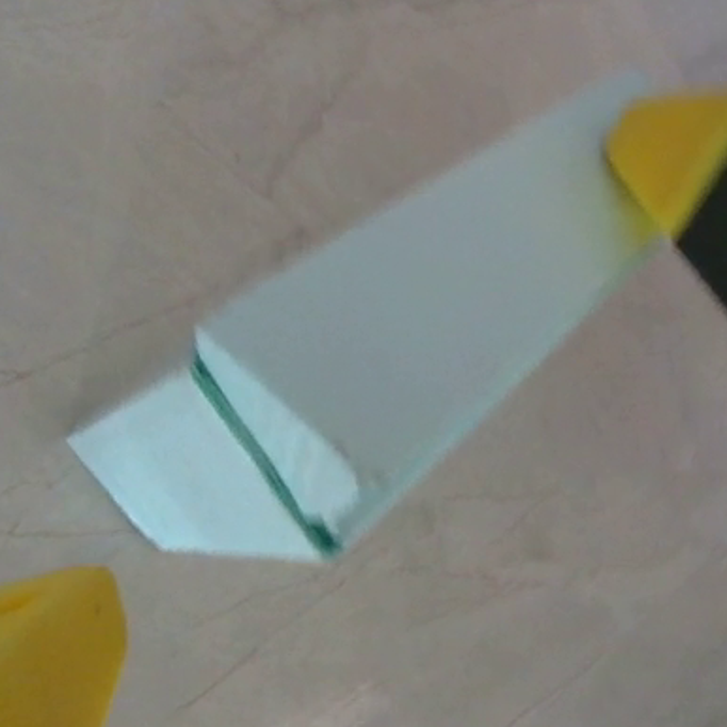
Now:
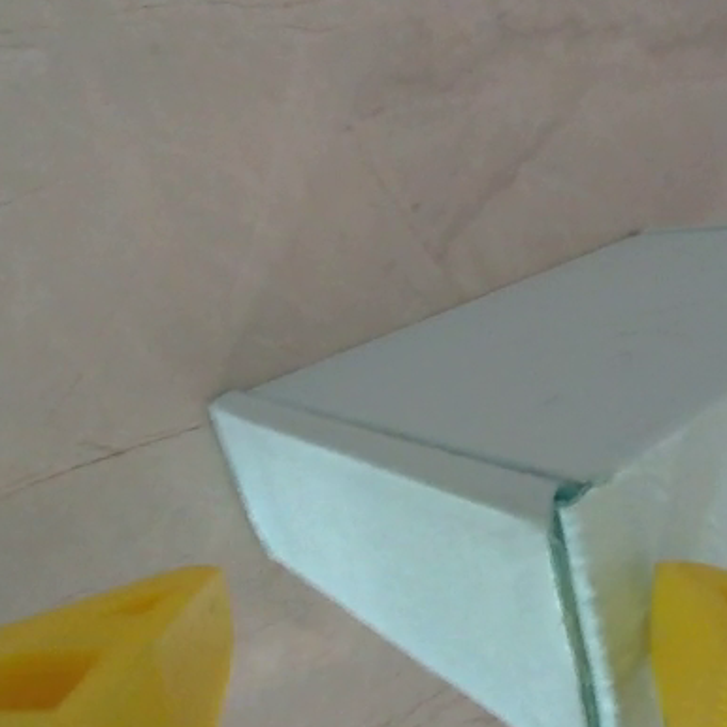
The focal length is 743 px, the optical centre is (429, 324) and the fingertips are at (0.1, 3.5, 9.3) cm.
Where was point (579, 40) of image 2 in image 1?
[352, 10]
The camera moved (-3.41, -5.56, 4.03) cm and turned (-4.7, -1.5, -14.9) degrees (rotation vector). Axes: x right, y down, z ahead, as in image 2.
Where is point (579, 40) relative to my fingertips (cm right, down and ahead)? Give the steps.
Match in image 1: (352, 10)
Lens distortion: small
With the camera's turn undone = (352, 10) rotated by (4.7, 1.5, 14.9) degrees = (463, -71)
Disparity in x = 463 - 579 = -116 px
Pixels from centre = 463 - 429 = 34 px
Depth = (focal length * move right - pixels from centre * move ahead) / disparity = (743 * (-3.41) - 34 * 4.03) / (-116) = (-2533.63 - 137.02) / (-116) = -2670.65 / (-116) = 23.0 cm
Right of the camera = (x - centre x) * depth / focal length = (579 - 429) * 23.0 / 743 = 4.6 cm
Down from the camera = (y - centre y) * depth / focal length = (40 - 324) * 23.0 / 743 = -8.8 cm
From the fingertips = (right, down, depth) - fingertips = (4.6, -8.8, 23.0) - (0.1, 3.5, 9.3) = (4.5, -12.3, 13.7) cm
Would the fingertips close on that exact spot? no
